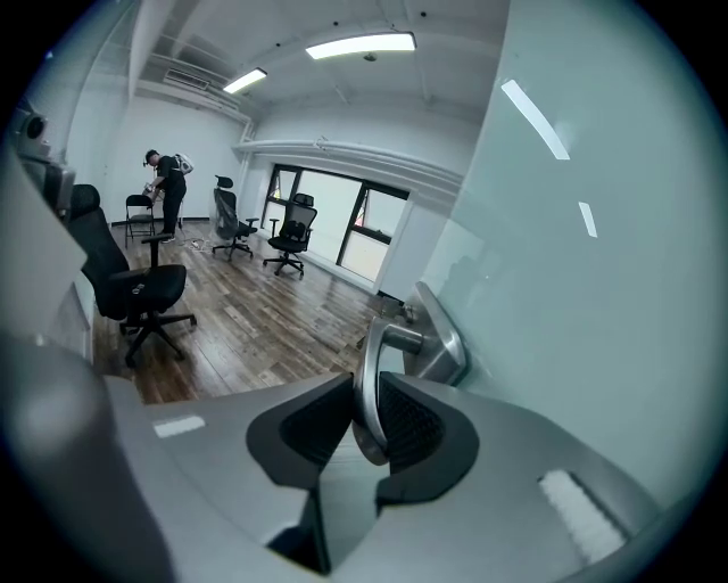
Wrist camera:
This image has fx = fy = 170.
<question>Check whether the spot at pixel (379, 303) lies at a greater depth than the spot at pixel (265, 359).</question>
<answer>Yes</answer>
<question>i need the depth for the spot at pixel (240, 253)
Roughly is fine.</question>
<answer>218cm</answer>
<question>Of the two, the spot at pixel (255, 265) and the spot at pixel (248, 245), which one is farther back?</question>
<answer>The spot at pixel (248, 245)</answer>
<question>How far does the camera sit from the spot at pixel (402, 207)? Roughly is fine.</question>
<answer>232cm</answer>
